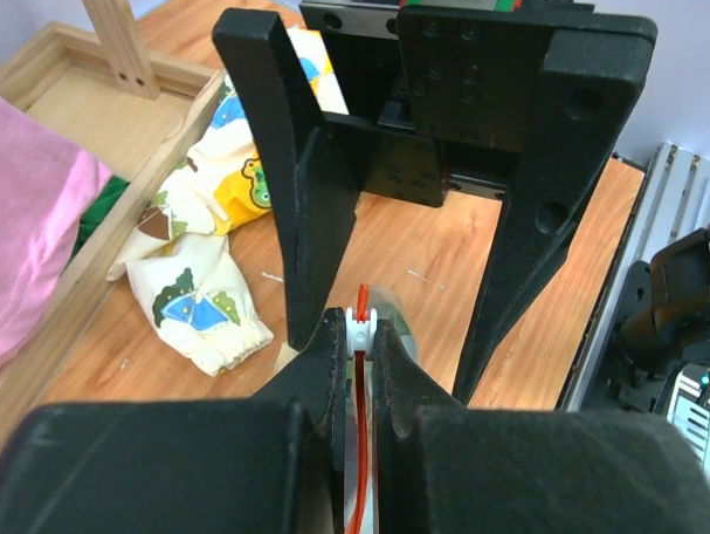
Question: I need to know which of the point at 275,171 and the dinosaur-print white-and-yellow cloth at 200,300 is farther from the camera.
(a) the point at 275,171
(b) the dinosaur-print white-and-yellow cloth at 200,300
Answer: b

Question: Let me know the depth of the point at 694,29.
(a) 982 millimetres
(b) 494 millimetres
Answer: b

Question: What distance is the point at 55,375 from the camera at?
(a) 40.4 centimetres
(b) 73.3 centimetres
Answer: a

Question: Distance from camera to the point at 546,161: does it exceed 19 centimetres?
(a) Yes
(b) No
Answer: b

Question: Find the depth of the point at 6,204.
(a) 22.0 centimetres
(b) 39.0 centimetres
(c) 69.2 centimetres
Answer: a

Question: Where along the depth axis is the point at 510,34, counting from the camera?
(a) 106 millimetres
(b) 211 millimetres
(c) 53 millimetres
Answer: a

